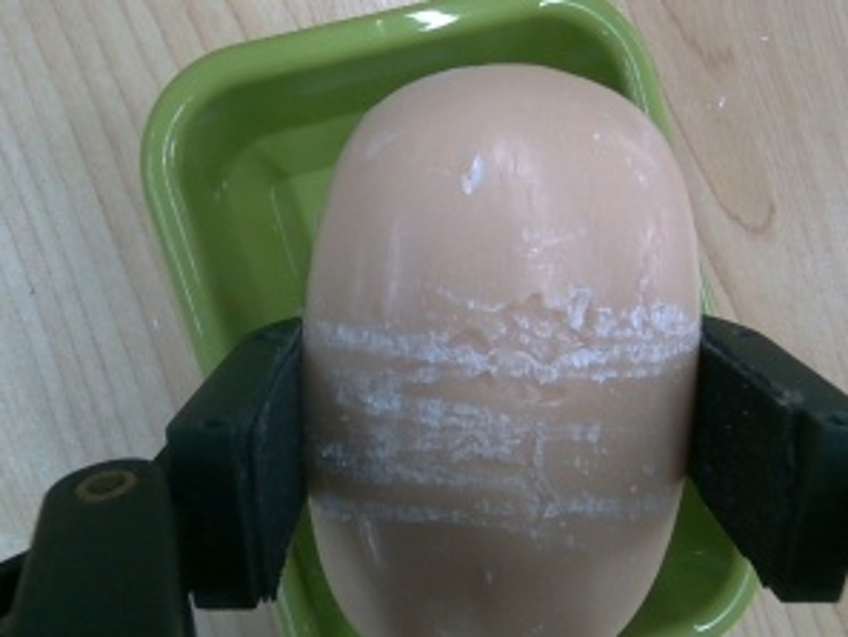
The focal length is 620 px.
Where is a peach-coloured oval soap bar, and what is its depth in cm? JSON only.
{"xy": [501, 329], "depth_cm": 7.0}
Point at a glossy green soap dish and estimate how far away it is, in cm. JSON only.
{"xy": [258, 109], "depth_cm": 11.3}
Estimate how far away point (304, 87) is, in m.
0.11
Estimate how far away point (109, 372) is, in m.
0.14
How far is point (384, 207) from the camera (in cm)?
7.1
